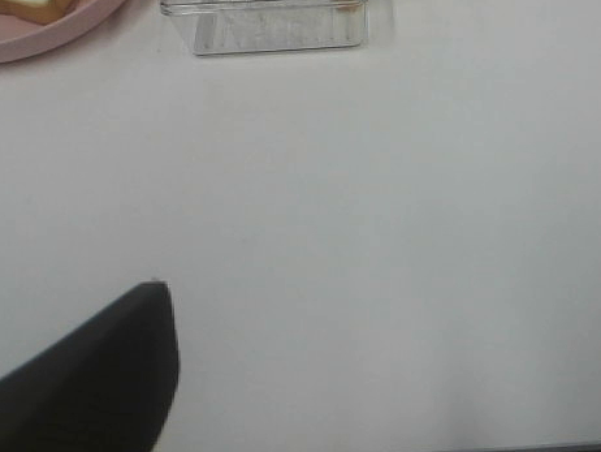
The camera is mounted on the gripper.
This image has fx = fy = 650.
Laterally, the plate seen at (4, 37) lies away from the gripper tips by 25.7 cm to the left.
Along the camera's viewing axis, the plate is 45.1 cm out.
